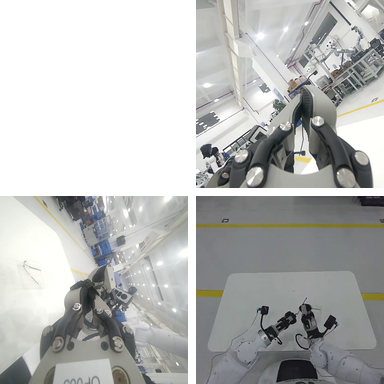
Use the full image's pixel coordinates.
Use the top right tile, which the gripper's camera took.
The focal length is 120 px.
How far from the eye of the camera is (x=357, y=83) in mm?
3762

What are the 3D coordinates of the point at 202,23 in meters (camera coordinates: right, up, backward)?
(-4.393, 3.618, -6.574)

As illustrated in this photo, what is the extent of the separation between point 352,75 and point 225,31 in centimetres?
691.5

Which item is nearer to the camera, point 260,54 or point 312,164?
point 312,164

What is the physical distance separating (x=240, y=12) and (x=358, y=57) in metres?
6.798

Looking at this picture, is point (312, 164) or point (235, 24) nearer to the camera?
point (312, 164)

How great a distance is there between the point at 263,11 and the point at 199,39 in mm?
3919

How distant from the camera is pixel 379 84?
2.934m

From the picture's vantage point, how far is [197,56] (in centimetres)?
792.7

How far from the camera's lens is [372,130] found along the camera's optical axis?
0.464m

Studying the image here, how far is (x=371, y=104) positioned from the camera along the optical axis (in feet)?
7.615

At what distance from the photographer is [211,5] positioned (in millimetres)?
6103

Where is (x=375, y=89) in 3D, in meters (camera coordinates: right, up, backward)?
(2.198, 0.116, -2.831)

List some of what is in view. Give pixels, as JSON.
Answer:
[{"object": "thin black zip tie", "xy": [302, 135]}]

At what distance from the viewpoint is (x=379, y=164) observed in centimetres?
32.2

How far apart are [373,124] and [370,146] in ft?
0.441

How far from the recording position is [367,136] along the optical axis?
45.5 centimetres
